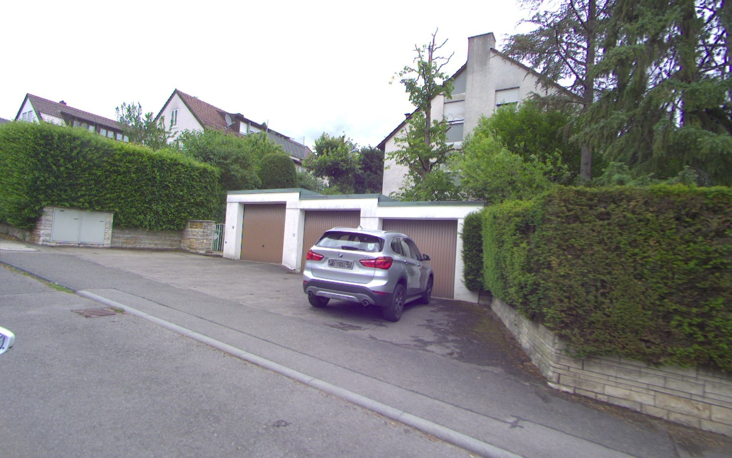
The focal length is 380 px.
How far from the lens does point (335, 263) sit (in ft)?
21.7

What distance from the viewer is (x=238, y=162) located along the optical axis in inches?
745

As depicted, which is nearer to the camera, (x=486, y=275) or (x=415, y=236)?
(x=486, y=275)

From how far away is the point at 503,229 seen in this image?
629 cm

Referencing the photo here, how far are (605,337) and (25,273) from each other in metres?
9.75

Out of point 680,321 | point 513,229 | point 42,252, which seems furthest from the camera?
point 42,252

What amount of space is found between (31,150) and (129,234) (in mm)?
3990

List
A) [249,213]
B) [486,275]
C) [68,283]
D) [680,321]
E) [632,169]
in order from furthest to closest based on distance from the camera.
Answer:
[249,213], [486,275], [68,283], [632,169], [680,321]

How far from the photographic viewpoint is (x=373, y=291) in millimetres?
6325

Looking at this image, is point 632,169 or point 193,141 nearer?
point 632,169

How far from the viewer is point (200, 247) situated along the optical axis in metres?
15.6

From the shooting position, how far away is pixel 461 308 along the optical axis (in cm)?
904

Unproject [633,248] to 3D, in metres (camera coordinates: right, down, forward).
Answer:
(2.75, 0.09, 3.90)

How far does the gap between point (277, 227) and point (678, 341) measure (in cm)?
1212

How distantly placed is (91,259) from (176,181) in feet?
18.5

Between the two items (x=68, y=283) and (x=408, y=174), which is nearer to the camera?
(x=68, y=283)

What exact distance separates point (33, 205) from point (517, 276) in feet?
45.6

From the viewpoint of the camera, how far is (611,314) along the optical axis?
3.95m

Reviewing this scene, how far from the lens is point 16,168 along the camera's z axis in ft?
38.0

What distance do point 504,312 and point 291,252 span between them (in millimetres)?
7728

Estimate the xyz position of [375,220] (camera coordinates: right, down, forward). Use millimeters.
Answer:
(234, -540, 11544)

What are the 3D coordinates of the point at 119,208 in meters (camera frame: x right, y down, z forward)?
(-9.03, -1.06, 13.68)

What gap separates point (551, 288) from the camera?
169 inches
